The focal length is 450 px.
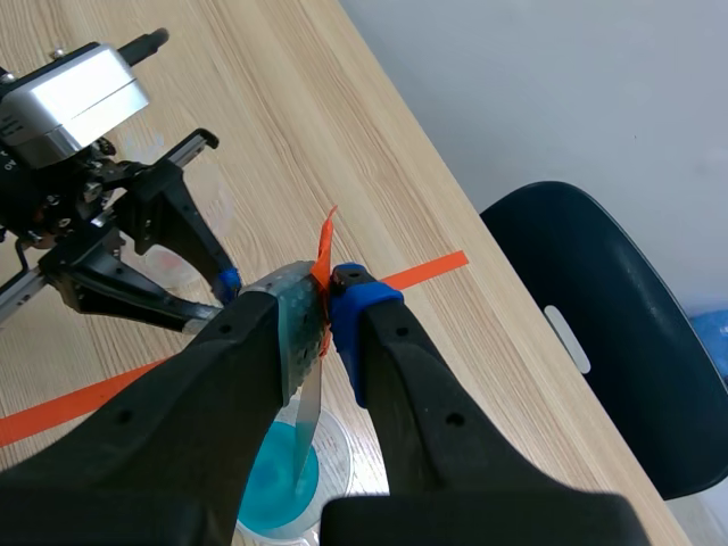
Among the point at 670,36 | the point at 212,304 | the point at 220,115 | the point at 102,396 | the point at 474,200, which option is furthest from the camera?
the point at 474,200

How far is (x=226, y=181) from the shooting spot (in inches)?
19.19

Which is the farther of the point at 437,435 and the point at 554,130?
the point at 554,130

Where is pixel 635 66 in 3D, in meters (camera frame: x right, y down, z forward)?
(0.529, -0.409, 0.878)

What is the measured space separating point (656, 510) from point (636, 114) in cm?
81.3

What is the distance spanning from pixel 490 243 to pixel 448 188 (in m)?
0.097

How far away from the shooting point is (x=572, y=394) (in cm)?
54.4

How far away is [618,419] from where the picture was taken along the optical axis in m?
0.600

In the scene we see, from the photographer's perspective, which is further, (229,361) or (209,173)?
(209,173)

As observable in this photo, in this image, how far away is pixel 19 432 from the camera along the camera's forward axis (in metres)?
0.322

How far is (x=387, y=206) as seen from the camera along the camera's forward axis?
562mm

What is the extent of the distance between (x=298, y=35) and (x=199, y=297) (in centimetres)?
43.2

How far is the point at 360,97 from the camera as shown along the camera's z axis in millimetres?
633

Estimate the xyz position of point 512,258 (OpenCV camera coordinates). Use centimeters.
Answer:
(20.7, -1.8, 65.3)

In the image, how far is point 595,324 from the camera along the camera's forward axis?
62.0 centimetres

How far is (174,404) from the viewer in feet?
0.213

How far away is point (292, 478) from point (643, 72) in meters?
0.989
